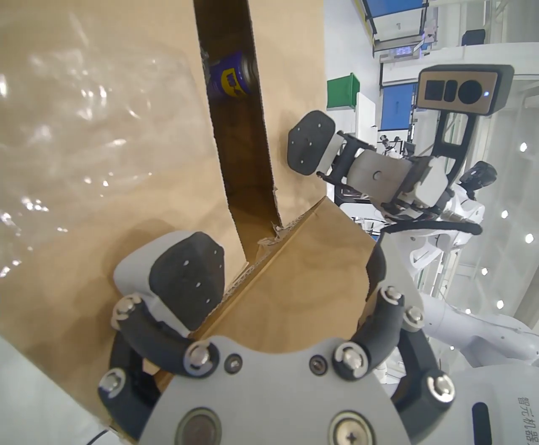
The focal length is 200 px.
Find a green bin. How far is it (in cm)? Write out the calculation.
Pixel: (343, 90)
Edge pixels: (343, 77), (343, 108)
Size in the image = 108 − 77 = 31 px
Actual size ≈ 23.6 cm
Distance from the camera = focal length × actual size ÷ size in the image = 200 × 23.6 ÷ 31 = 152.3 cm
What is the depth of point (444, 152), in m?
0.20
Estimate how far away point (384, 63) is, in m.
5.21
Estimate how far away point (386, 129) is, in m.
6.40
